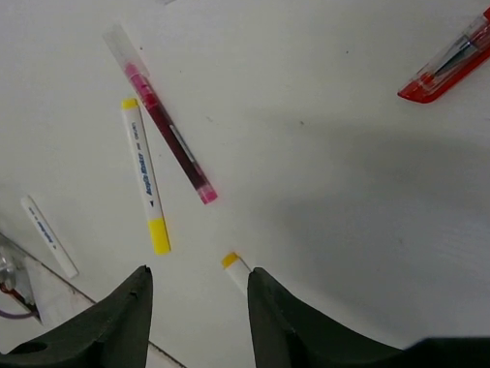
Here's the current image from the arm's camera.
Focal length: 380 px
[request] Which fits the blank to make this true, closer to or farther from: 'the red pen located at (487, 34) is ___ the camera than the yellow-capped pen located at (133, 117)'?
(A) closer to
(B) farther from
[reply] A
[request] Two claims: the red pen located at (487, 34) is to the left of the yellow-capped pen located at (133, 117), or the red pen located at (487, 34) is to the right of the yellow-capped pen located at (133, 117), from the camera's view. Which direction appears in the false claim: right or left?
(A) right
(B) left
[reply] B
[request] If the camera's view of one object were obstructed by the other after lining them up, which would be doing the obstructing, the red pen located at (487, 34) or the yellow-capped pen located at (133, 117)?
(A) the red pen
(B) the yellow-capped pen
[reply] A
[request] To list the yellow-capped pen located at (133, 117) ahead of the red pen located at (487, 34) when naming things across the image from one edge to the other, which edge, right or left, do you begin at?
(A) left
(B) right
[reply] A
